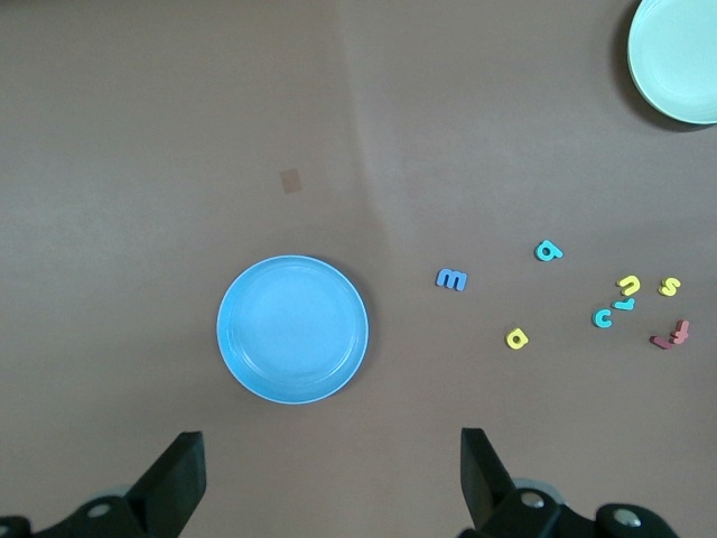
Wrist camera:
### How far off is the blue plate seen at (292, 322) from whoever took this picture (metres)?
0.585

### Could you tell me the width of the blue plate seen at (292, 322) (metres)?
0.197

